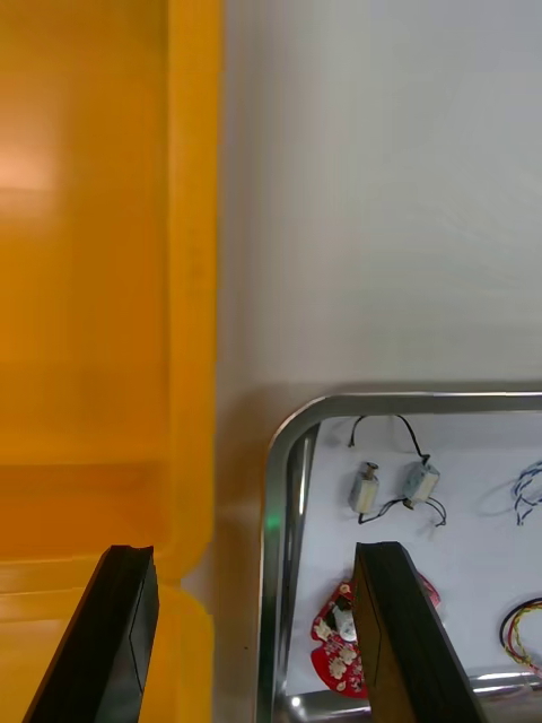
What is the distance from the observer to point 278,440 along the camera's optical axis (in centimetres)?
21.3

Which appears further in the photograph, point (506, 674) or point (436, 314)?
point (506, 674)

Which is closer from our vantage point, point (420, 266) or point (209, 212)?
point (209, 212)

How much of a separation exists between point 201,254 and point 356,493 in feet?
0.559

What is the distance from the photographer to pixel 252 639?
11.03 inches

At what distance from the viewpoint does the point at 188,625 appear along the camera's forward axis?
189mm

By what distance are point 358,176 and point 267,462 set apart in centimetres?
14.5

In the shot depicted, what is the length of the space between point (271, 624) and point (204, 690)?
0.053m

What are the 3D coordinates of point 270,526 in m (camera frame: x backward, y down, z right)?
(-0.225, 0.090, 0.005)

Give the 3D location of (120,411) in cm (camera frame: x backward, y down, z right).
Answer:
(-22.8, 3.1, -7.2)

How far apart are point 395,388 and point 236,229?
12.2cm

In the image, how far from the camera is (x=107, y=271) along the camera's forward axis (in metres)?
0.209

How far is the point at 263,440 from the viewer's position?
9.63 inches

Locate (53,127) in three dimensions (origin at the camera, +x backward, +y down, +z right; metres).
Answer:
(-0.189, -0.096, -0.089)

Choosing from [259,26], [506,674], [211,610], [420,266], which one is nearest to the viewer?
[259,26]

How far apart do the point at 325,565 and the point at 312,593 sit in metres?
0.022

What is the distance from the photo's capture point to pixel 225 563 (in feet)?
0.861

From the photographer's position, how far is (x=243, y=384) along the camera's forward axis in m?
0.234

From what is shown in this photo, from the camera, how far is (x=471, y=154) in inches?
8.53

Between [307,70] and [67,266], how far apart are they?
14.1 centimetres

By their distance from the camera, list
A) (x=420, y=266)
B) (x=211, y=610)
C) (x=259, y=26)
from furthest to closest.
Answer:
1. (x=211, y=610)
2. (x=420, y=266)
3. (x=259, y=26)

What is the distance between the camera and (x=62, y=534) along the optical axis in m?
0.186

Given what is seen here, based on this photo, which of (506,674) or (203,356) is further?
(506,674)
